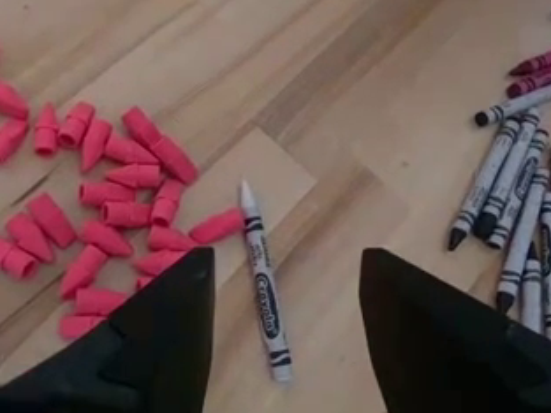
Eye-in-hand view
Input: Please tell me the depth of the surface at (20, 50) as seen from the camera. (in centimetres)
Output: I'd say 26.5 centimetres.
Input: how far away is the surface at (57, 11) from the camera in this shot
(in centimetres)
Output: It's roughly 27.6 centimetres from the lens.
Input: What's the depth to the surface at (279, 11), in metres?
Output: It's roughly 0.313 metres from the lens.
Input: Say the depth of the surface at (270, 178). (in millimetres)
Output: The camera is 283 millimetres from the surface at (270, 178).
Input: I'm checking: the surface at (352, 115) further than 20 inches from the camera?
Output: no
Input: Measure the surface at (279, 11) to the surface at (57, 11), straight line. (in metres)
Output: ~0.118 metres
